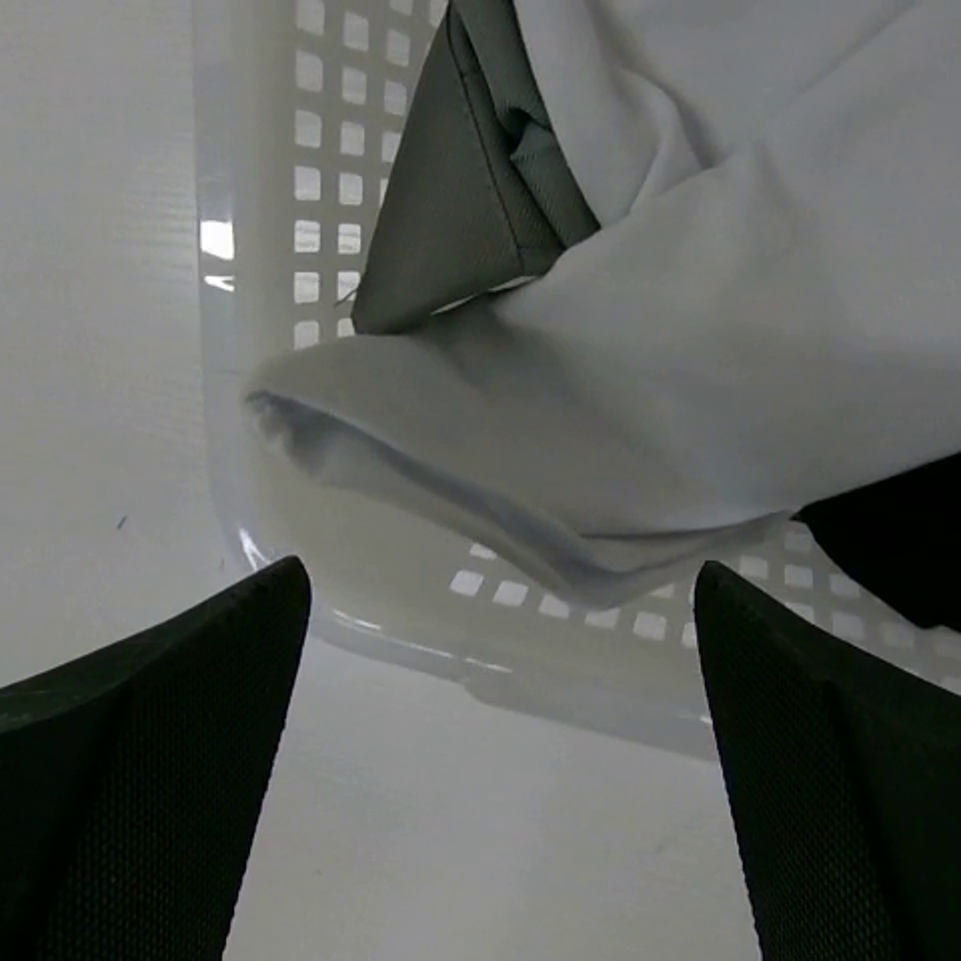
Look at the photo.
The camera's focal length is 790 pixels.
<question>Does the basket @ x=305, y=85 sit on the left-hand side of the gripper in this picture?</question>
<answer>yes</answer>
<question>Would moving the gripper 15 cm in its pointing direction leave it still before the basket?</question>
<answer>no</answer>
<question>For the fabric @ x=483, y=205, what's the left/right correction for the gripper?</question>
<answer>left 0.5 cm</answer>
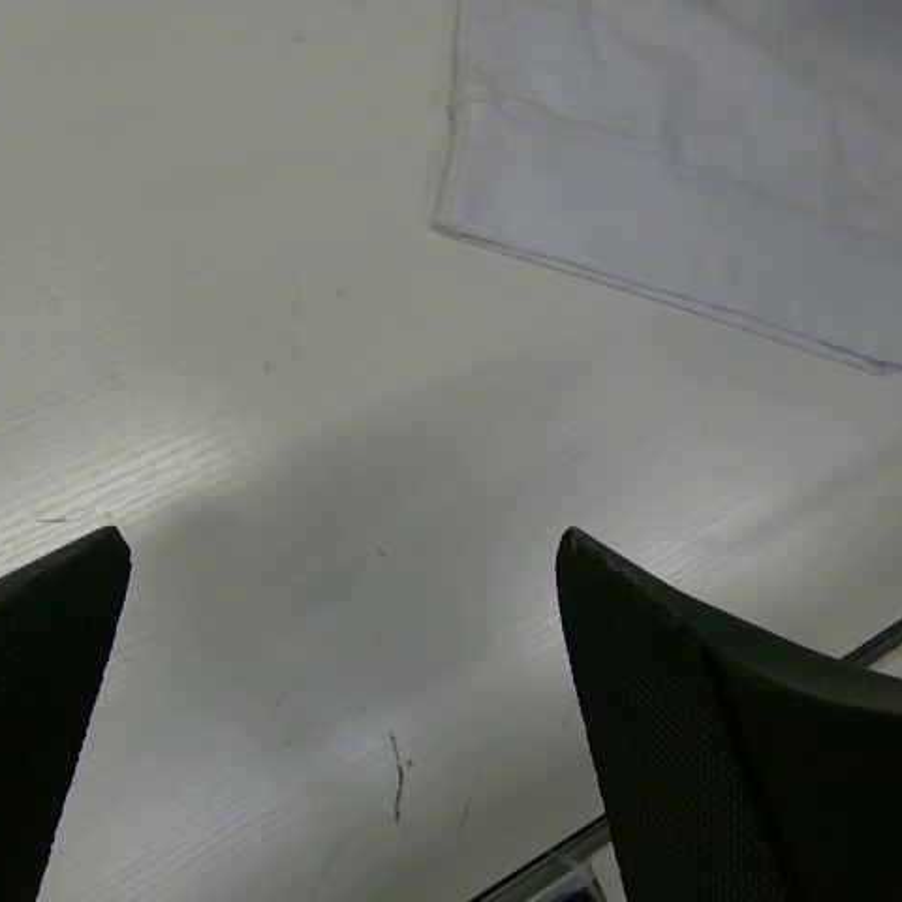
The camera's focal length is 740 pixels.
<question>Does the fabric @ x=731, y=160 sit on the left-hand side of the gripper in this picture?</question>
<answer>no</answer>
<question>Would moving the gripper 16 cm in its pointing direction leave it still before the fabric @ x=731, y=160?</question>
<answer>yes</answer>
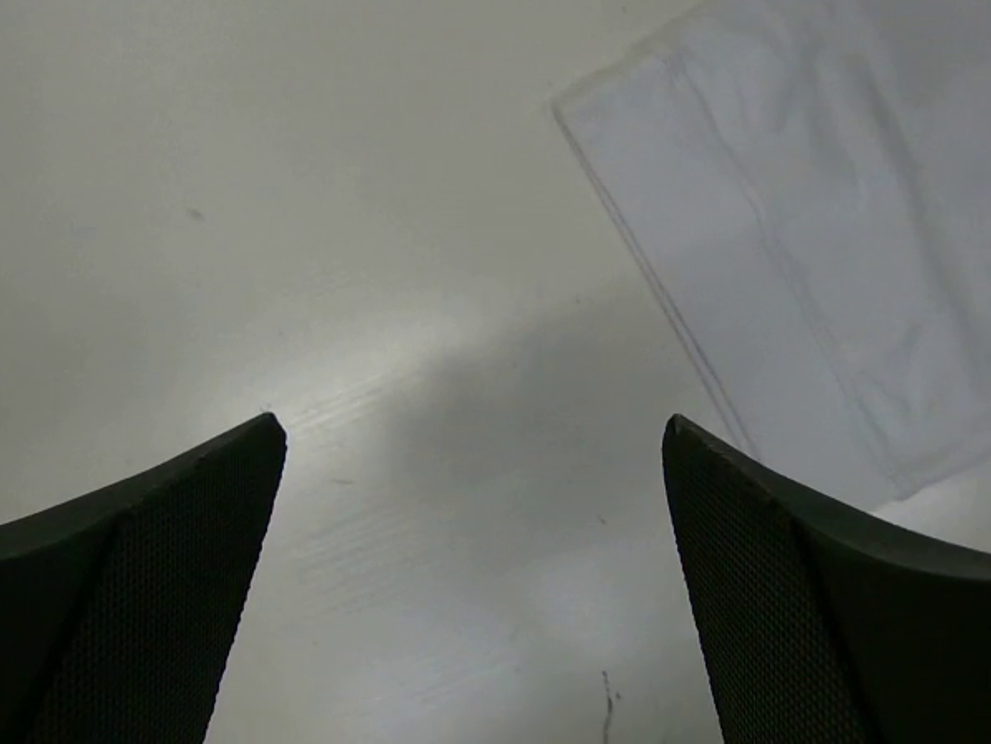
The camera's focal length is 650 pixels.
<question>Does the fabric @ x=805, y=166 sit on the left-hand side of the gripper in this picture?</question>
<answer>no</answer>
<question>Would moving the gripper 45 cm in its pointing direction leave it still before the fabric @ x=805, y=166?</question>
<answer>no</answer>
